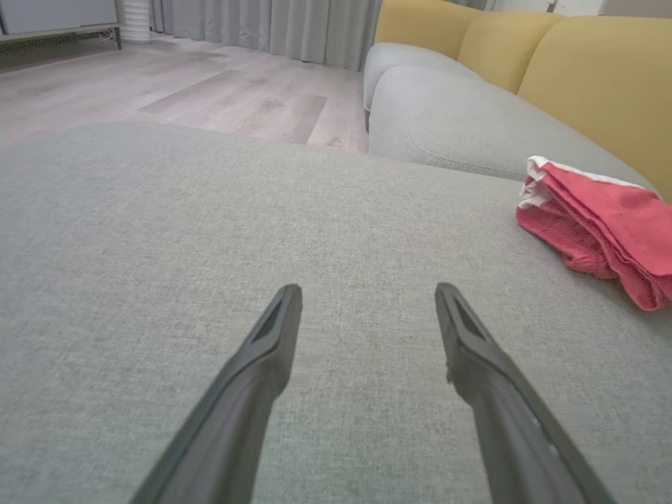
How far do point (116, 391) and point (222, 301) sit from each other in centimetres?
6.0

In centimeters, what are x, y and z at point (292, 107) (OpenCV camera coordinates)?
(-23.3, -79.2, 193.6)

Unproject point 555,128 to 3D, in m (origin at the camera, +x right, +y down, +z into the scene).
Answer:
(0.540, -0.306, 0.805)

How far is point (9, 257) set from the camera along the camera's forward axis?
0.642ft

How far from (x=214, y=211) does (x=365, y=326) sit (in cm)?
14.0

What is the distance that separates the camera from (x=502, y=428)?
0.06 metres

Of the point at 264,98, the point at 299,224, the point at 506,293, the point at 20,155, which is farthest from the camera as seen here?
the point at 264,98

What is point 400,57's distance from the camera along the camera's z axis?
5.794 feet

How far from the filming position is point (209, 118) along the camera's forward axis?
1.57 m

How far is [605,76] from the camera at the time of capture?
923 millimetres

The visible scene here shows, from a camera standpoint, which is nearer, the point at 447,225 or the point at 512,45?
the point at 447,225

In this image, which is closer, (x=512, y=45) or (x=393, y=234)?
(x=393, y=234)

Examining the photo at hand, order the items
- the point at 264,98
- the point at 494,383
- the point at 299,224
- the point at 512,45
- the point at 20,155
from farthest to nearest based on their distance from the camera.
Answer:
the point at 264,98 > the point at 512,45 > the point at 20,155 > the point at 299,224 > the point at 494,383

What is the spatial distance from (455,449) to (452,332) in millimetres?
83

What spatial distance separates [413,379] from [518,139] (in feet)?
2.15

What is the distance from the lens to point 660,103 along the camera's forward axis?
723 mm

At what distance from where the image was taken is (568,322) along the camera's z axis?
7.72 inches

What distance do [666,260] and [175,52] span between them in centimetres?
322.0

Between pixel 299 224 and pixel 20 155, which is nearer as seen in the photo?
pixel 299 224

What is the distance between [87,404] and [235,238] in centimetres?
11.8

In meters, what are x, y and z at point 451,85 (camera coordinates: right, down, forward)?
(0.365, -0.531, 1.077)

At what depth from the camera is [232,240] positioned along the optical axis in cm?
22.4

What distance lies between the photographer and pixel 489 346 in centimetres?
7.7
